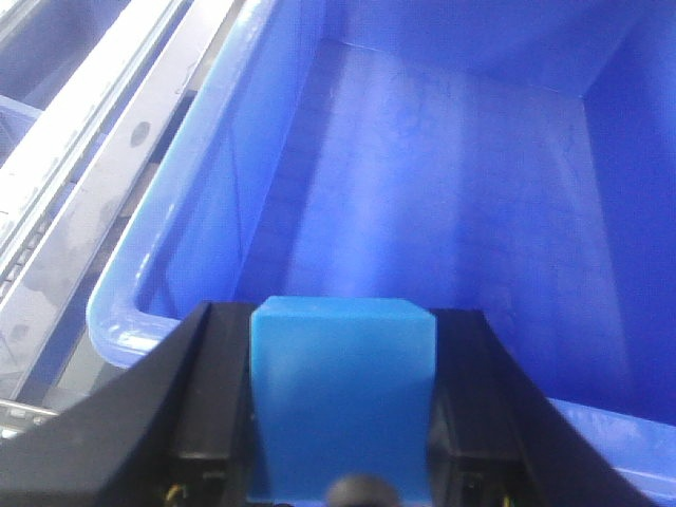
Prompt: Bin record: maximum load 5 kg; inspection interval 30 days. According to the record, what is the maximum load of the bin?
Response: 5 kg.

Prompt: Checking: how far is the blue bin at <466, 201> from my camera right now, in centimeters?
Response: 47.5

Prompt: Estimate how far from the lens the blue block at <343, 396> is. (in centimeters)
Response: 9.1

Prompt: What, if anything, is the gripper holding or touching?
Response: A light blue, block-like object.

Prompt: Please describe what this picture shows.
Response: A dark gripper holds a light blue, block-like object near an open, empty blue bin, with metal rails to the left.

